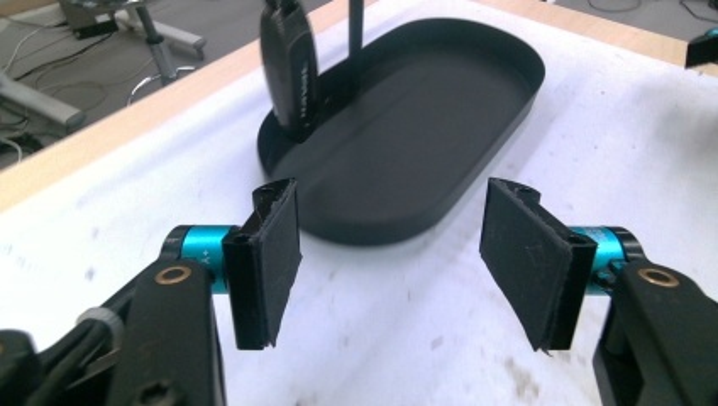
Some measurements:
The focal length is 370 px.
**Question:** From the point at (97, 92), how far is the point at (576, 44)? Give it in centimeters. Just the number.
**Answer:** 152

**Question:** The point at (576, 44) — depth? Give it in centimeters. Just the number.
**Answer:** 42

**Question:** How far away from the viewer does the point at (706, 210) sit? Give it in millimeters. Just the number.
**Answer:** 269

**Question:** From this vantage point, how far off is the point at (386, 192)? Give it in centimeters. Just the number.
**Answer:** 27

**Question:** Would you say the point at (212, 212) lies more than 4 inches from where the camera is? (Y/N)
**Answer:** Y

